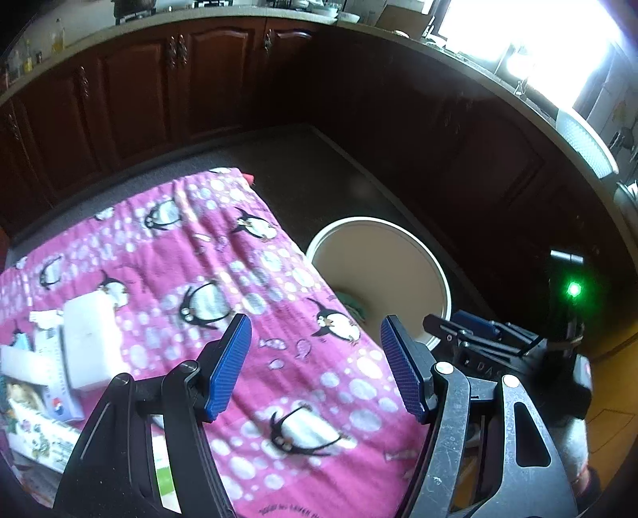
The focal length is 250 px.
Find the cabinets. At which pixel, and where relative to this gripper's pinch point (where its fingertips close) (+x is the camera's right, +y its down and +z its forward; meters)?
(159, 88), offset (-0.669, -0.775, 0.562)

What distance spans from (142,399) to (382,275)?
532 mm

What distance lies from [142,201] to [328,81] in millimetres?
1278

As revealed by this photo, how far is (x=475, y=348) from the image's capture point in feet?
0.492

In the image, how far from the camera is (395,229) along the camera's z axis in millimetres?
455

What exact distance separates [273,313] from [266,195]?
928 millimetres

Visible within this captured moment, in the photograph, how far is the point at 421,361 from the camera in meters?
0.077

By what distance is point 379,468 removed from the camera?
0.132 meters

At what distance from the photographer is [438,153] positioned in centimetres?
85.9

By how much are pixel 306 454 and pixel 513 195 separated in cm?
96.6

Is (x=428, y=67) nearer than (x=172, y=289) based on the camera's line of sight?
No

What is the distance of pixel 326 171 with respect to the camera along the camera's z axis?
1236mm

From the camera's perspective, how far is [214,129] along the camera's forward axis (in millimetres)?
1066

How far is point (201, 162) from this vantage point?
109.9cm

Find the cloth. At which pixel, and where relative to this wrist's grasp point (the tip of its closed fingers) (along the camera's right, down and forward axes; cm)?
(223,303), offset (-8.7, 0.5, 8.9)

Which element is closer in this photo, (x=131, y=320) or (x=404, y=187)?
(x=131, y=320)

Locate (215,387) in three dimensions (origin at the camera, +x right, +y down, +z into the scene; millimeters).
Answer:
(-33, 41, 68)

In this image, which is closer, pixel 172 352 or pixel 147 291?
pixel 172 352

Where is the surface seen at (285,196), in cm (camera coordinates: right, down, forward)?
(-13.8, -29.2, 108.1)
